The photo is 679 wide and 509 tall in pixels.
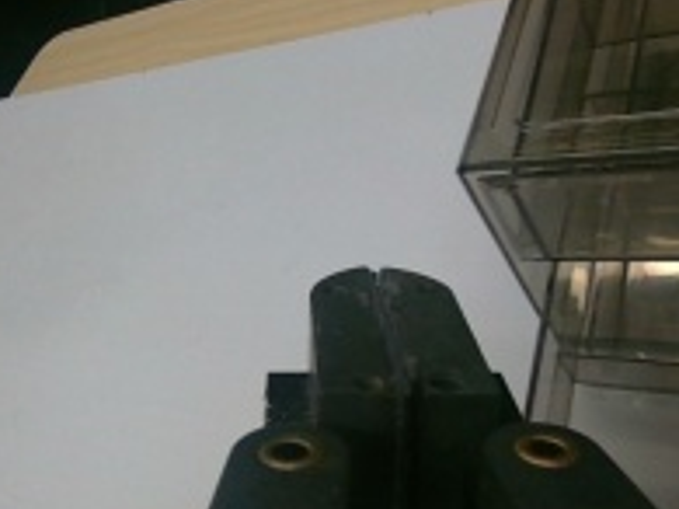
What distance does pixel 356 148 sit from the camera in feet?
1.092

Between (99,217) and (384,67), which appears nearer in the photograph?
(384,67)

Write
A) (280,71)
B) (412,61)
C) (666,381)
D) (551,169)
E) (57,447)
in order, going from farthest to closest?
(280,71), (412,61), (57,447), (666,381), (551,169)

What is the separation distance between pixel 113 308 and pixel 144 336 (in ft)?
0.108

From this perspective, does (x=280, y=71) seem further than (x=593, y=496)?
Yes

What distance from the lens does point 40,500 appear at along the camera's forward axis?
307 mm

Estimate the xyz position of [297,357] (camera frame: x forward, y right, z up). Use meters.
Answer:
(0.283, -0.016, -0.039)

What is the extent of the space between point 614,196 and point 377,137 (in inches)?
7.54

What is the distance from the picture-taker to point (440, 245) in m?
0.279

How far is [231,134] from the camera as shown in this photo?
15.20 inches

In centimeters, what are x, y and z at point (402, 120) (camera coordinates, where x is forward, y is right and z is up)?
(32.9, 2.6, 5.7)

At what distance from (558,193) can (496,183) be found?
12 mm

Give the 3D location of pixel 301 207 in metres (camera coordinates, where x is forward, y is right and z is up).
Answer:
(0.329, -0.017, 0.020)

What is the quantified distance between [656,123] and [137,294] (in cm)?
26.5

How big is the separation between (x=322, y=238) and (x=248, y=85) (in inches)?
5.12

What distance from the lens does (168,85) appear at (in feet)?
1.463

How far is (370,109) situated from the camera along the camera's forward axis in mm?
343

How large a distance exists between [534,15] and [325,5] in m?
0.267

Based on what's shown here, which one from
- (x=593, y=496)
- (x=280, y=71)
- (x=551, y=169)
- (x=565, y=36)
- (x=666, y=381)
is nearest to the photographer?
(x=593, y=496)

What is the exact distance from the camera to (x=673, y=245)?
5.98 inches

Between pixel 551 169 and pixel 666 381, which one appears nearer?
pixel 551 169

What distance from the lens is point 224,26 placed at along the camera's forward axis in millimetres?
469

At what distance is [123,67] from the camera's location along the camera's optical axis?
521 mm
